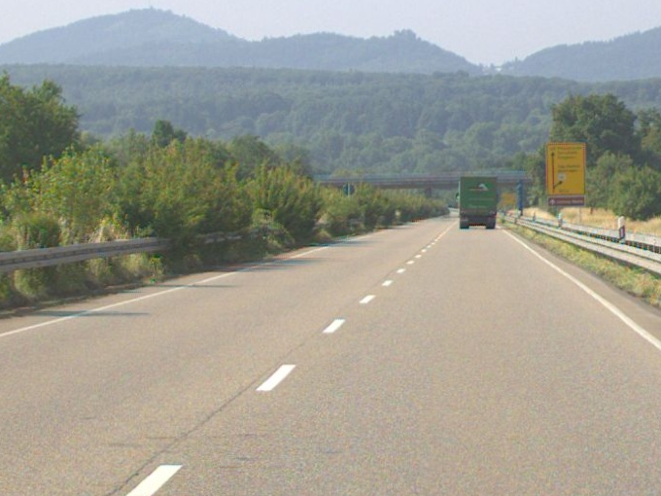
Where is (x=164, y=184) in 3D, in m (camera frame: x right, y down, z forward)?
(-3.73, -1.42, 75.48)

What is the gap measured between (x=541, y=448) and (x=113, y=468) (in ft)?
10.2

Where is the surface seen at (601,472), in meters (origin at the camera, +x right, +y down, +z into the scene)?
(1.53, 1.26, 18.73)

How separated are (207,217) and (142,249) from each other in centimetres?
989

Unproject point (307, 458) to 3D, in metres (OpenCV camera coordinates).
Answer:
(-0.13, 1.23, 19.57)

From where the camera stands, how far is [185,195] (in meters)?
75.8

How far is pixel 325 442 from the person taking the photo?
68.0 feet

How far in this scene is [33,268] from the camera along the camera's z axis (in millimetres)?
51730

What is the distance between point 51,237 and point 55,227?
5.33 m

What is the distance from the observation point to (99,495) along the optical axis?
1718cm

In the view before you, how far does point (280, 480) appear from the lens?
1808cm

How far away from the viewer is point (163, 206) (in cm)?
7526

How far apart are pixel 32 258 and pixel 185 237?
23.9 m

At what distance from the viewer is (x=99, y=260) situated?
6036 cm

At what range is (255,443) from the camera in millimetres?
20694

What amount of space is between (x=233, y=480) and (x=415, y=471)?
1.25 m

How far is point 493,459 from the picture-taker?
19.6m
